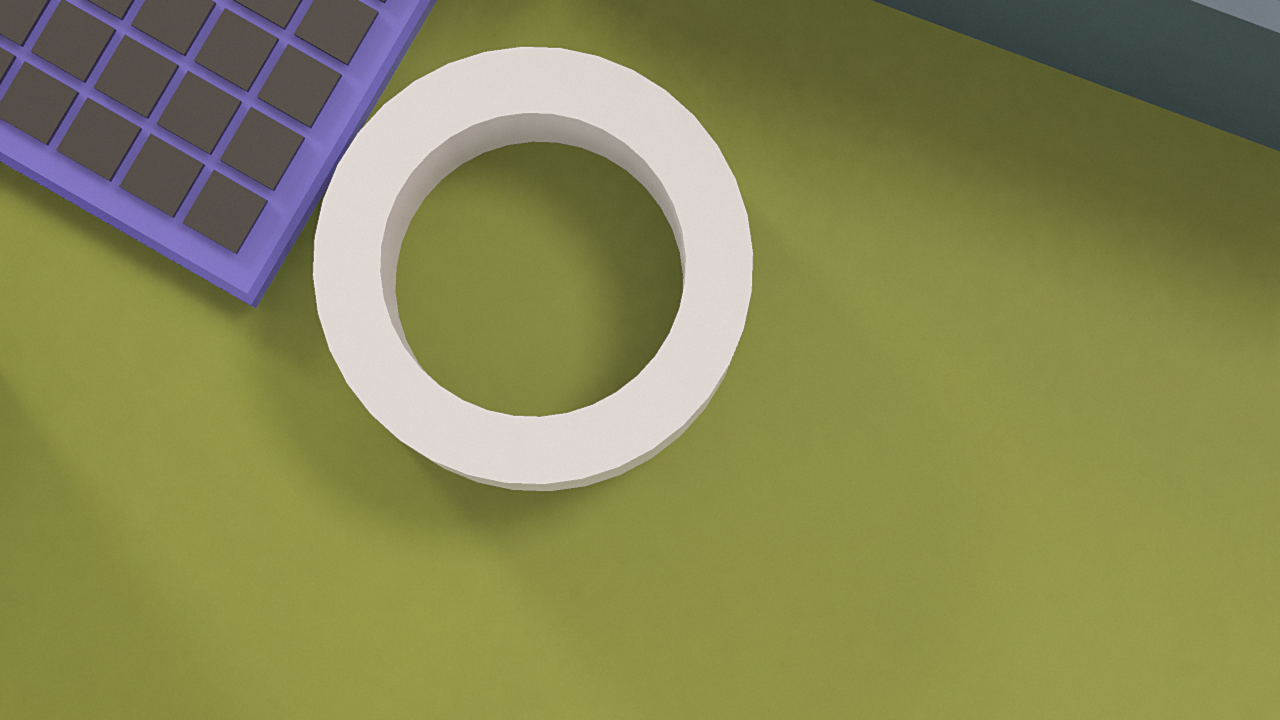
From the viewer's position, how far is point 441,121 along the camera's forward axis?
2.520 ft

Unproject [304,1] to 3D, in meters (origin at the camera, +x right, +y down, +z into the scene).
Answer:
(-0.088, -0.094, 0.805)

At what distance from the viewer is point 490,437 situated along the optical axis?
0.762 m

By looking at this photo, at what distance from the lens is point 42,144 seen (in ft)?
2.631

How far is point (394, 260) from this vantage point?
805 millimetres

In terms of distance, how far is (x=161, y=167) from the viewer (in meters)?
0.798

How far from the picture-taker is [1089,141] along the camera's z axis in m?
0.816

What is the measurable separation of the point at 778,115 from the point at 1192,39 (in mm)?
127

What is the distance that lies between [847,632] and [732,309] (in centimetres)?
9.9

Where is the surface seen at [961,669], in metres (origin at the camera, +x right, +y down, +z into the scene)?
(0.084, 0.081, 0.805)

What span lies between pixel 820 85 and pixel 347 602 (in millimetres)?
185

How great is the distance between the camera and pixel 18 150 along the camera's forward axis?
0.802m

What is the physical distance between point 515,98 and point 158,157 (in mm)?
99

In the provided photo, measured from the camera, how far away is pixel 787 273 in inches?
32.02

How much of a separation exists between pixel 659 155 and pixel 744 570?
0.379ft

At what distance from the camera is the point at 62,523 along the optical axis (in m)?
0.808

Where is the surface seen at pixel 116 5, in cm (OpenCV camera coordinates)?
(-13.6, -9.2, 80.2)

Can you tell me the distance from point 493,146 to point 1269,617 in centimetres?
23.8
